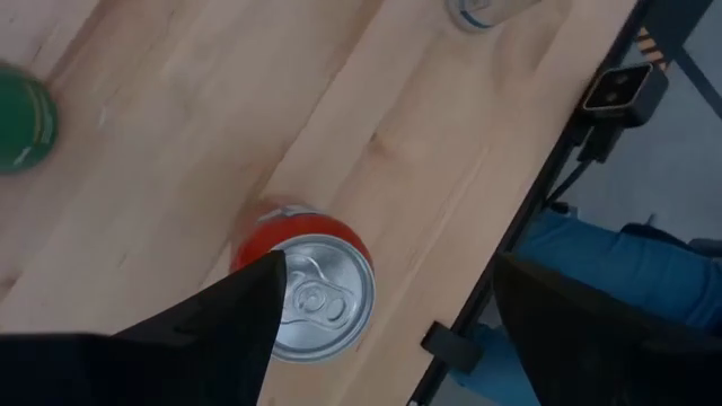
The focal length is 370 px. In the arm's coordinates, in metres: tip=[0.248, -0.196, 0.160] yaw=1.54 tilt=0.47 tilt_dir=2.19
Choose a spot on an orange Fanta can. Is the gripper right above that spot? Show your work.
Orange Fanta can: at (310, 287)
Spot straight below the gripper: (346, 245)
Error right in the picture ≈ -0.016 m
Error up in the picture ≈ -0.015 m
Picture right, in the arm's axes = (cos(yaw), sin(yaw)) = (cos(1.54), sin(1.54)) = (0.031, 1.000)
Picture up, in the arm's axes = (-sin(yaw), cos(yaw)) = (-1.000, 0.031)
Move = error right × picture right + error up × picture up = -0.016 × (0.031, 1.000) + (-0.015) × (-1.000, 0.031) = (0.015, -0.016) m
Target = tip + move = (0.248, -0.196) + (0.015, -0.016) = (0.263, -0.212) m
Distance to move = √(0.015² + (-0.016)²) = 0.022 m
Lined up (within 0.02 m)? 0.022 ≥ 0.02, so no
